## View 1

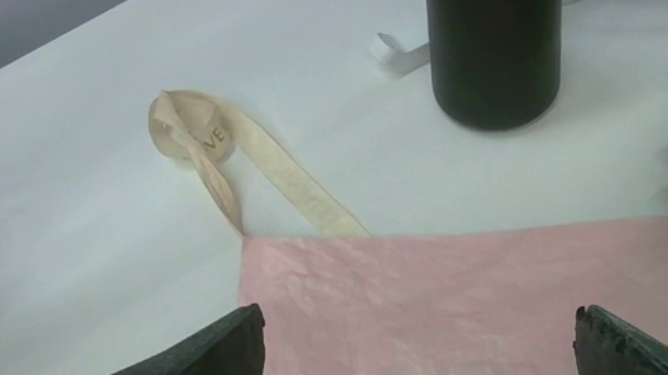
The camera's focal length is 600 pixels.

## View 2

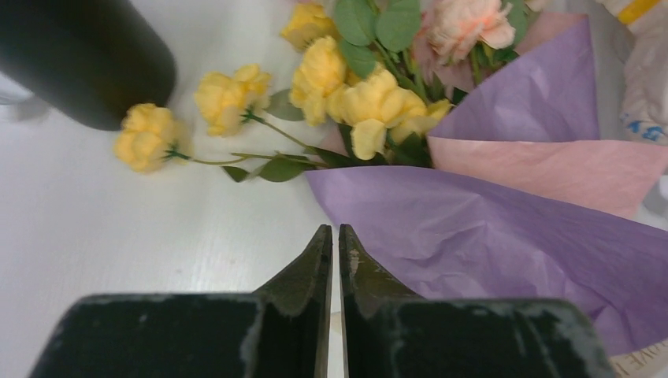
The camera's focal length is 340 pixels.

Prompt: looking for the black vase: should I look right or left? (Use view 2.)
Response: left

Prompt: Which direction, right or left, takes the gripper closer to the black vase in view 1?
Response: right

